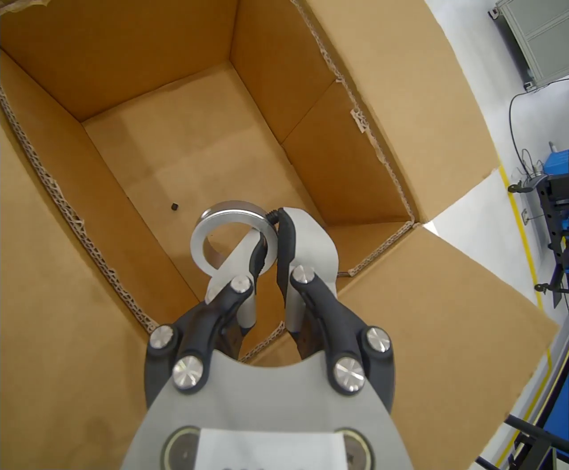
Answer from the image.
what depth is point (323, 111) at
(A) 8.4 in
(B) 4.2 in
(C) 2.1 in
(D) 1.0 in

(A) 8.4 in

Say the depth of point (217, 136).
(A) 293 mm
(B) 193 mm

(A) 293 mm

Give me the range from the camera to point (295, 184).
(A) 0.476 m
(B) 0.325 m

(B) 0.325 m

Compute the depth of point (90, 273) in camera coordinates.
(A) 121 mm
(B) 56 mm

(A) 121 mm

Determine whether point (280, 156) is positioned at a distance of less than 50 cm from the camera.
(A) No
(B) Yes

(B) Yes

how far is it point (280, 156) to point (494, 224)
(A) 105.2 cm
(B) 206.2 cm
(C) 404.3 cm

(B) 206.2 cm

